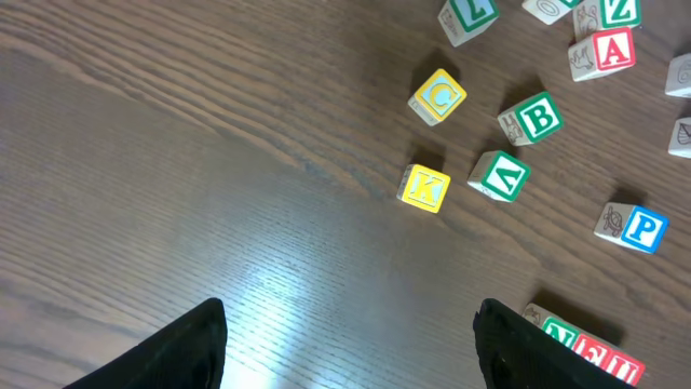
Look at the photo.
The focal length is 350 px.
For the wooden cube seen at 603,54 to get to the yellow-topped cube seen at 439,95, it must be dragged across the image to the left.
For the wooden cube seen at 603,54 to get to the block seen at 425,183, it must be dragged across the image to the left.
The vertical direction in the picture that takes the wooden cube seen at 603,54 to the block seen at 425,183 is down.
In image terms, the vertical direction the block seen at 425,183 must move to reach the yellow-topped cube seen at 439,95 is up.
